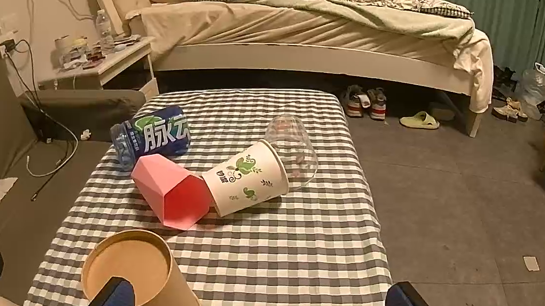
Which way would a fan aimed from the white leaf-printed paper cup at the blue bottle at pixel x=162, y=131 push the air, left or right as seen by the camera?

left

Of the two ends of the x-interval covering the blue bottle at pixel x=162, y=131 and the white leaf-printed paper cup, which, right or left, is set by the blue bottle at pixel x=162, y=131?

left

